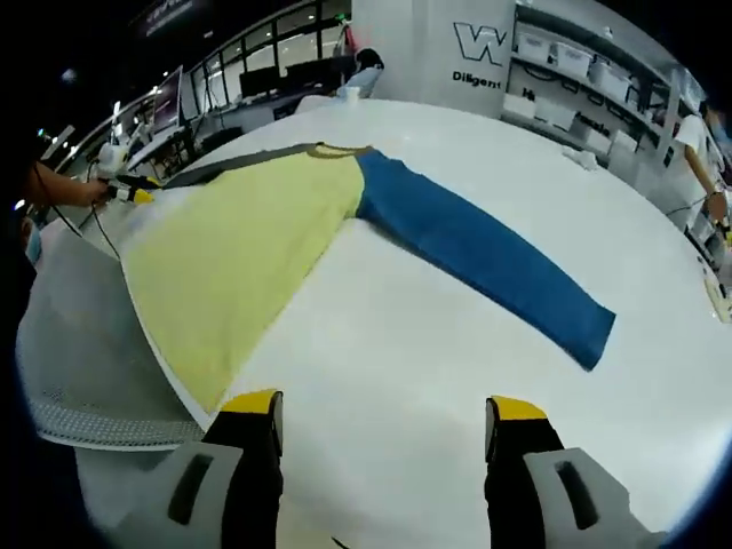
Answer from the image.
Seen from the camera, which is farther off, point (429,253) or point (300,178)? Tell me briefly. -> Of the two, point (429,253) and point (300,178), the farther is point (300,178).
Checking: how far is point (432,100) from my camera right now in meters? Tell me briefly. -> From the lens, point (432,100) is about 2.006 metres away.
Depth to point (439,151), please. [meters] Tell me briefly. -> From the viewpoint of this photo, point (439,151) is 0.411 metres away.
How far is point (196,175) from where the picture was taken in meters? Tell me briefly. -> In camera coordinates, point (196,175) has a depth of 0.418 metres.
